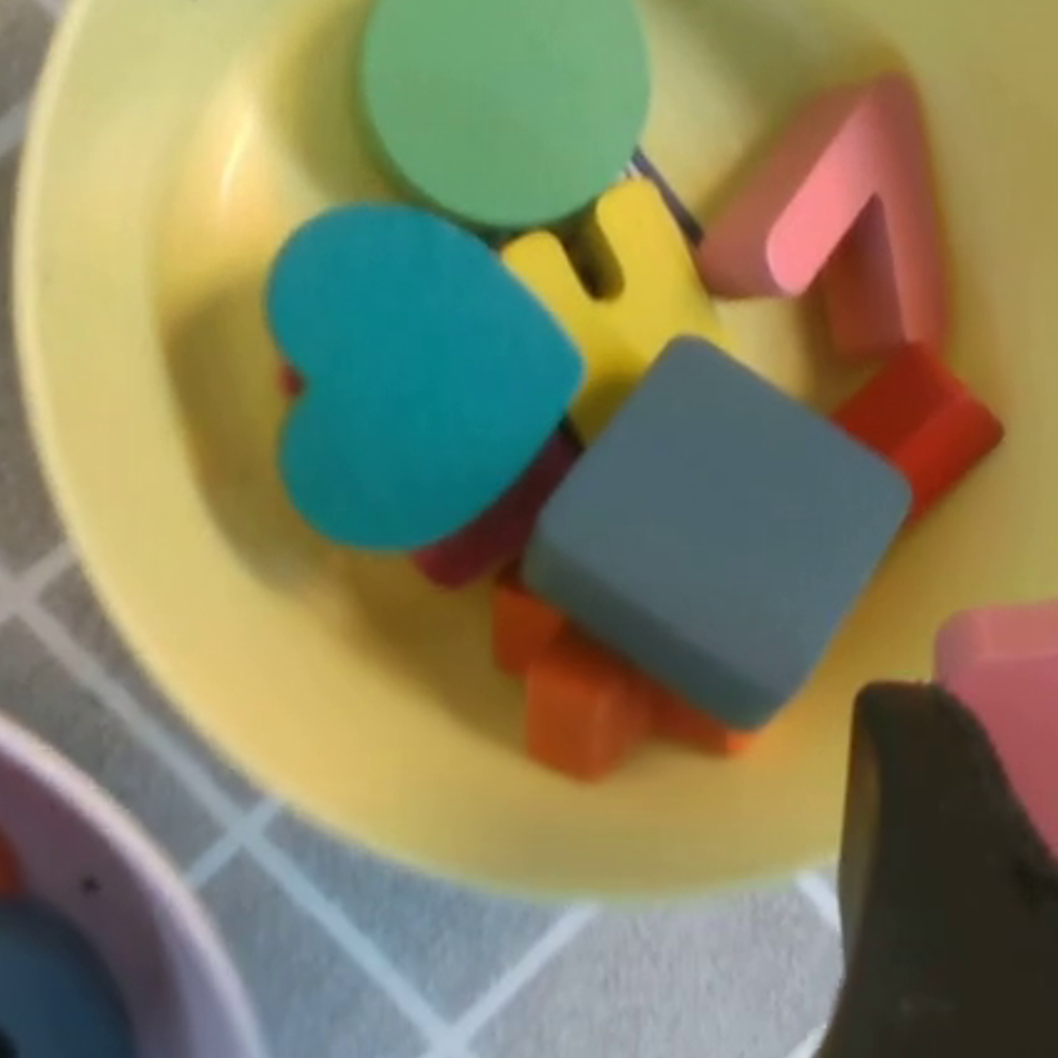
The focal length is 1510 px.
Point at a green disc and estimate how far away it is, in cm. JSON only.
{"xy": [501, 70], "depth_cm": 16.7}
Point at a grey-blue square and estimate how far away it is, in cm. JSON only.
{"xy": [723, 529], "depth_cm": 15.5}
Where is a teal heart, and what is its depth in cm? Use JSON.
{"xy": [407, 372], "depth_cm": 15.8}
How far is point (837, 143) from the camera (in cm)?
17.4
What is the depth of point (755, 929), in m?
0.202
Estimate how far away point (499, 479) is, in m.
0.161
